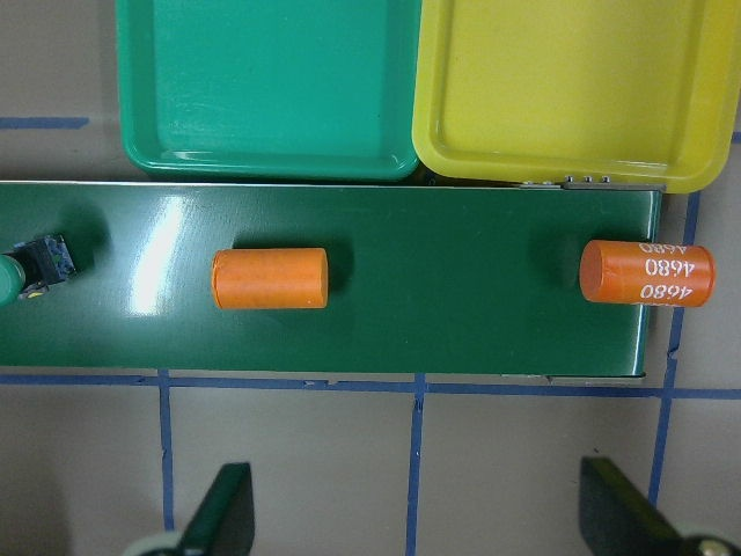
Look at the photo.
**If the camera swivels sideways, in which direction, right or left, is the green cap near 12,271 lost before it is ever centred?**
right

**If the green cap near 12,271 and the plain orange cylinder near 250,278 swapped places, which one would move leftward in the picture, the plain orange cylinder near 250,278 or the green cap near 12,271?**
the plain orange cylinder

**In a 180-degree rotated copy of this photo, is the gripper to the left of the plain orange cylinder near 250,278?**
yes

